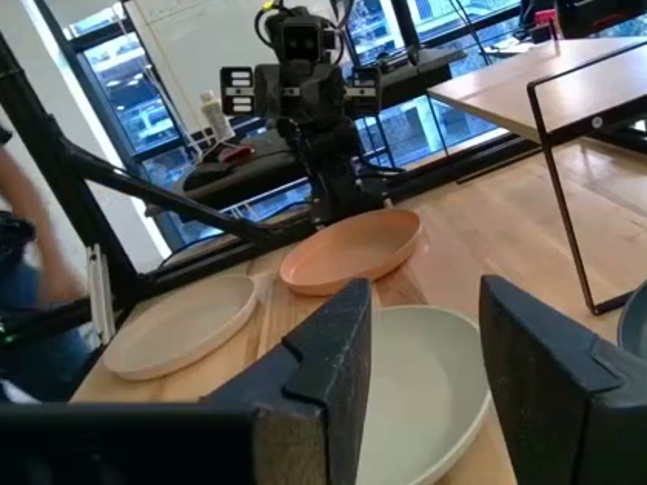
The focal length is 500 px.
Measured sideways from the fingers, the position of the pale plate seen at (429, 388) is 2.6 centimetres to the right.
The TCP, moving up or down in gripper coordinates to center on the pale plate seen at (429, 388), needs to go 19.3 centimetres down.
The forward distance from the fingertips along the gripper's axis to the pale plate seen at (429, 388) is 20.0 centimetres.
